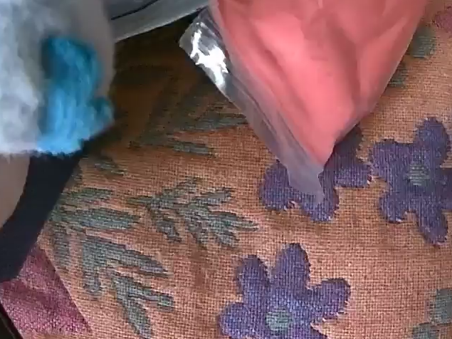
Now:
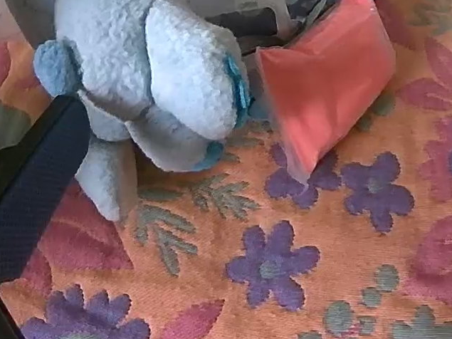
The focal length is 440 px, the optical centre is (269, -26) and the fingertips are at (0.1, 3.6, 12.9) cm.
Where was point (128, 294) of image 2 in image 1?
out of view
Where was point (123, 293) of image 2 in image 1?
out of view
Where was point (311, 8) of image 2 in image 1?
out of view
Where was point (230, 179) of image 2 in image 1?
[206, 185]
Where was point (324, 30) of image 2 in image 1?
out of view
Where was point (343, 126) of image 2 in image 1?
[370, 92]
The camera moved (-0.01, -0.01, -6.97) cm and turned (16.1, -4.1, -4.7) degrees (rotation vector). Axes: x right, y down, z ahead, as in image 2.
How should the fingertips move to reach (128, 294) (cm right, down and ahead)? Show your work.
In image 1: out of view, so can't triangulate
Depth by eye ~ 11.3 cm
Right of the camera ~ -4.7 cm
Down from the camera ~ 10.7 cm
Offset = (right, down, depth) - fingertips = (-4.7, 10.7, 11.3) - (0.1, 3.6, 12.9) = (-4.8, 7.1, -1.6) cm
Between the fingers? no
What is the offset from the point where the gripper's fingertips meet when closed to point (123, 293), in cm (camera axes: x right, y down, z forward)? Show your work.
In image 1: out of view, so can't triangulate
Depth by eye ~ 11.2 cm
Right of the camera ~ -4.9 cm
Down from the camera ~ 10.6 cm
Offset = (right, down, depth) - fingertips = (-4.9, 10.6, 11.2) - (0.1, 3.6, 12.9) = (-5.0, 7.0, -1.7) cm
Between the fingers? no
